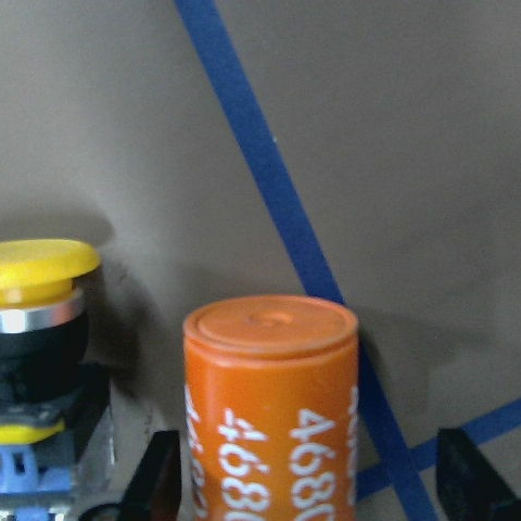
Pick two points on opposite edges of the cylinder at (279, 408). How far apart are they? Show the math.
Real span ≈ 4.5 cm
Edge pixels: (186, 408), (356, 408)
Apparent span = 356 - 186 = 170 px
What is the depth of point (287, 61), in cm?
14.5
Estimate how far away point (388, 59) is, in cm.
14.7
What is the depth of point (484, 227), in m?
0.16
